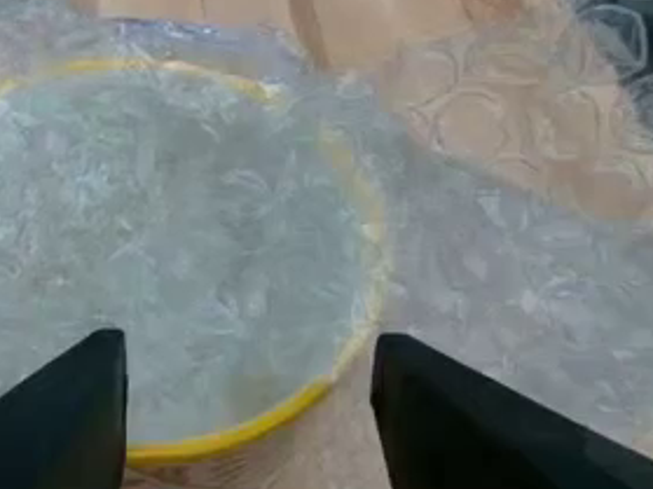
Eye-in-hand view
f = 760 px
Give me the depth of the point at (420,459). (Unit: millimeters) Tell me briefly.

The distance between the lens and the point at (420,459) is 94 millimeters.

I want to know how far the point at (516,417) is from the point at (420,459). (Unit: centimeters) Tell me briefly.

Taking depth into account, the point at (516,417) and the point at (420,459) are 1.5 centimeters apart.

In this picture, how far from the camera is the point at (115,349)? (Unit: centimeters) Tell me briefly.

Relative to the camera, the point at (115,349) sits at a depth of 9.7 centimeters.

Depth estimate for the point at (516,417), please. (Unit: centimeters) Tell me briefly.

Along the camera's viewing axis, the point at (516,417) is 8.3 centimeters out.

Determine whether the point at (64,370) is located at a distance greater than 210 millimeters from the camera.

nope

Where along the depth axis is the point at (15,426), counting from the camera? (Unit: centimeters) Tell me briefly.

In this image, the depth of the point at (15,426) is roughly 7.1 centimeters.

